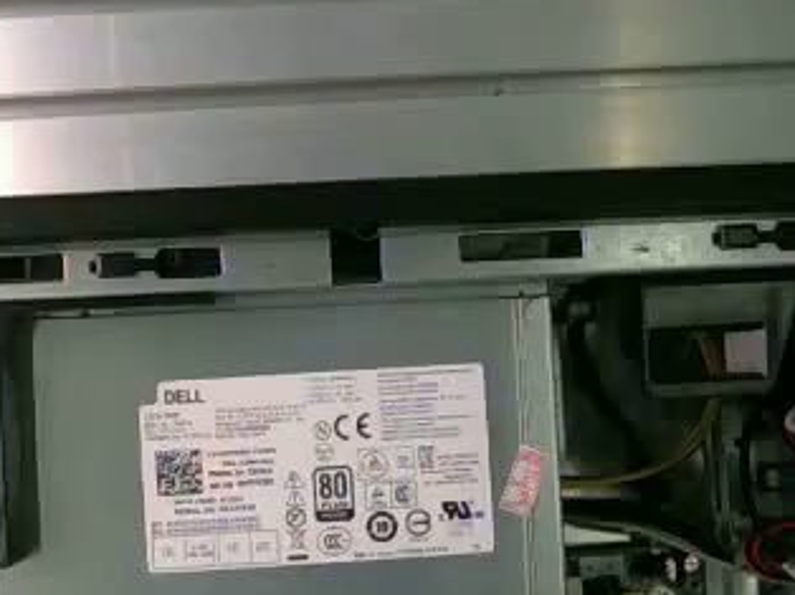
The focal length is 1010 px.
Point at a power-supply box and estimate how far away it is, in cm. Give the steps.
Pixel: (284, 467)
Edge pixels: (37, 486), (553, 459)
Apparent span = √((553 - 37)² + (486 - 459)²) = 517 px
Actual span ≈ 11.5 cm
Depth = focal length × actual span / apparent span = 1010 × 11.5 / 517 = 22.5 cm
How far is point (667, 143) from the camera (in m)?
0.386
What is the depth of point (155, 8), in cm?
38.4
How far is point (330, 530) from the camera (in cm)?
22.2
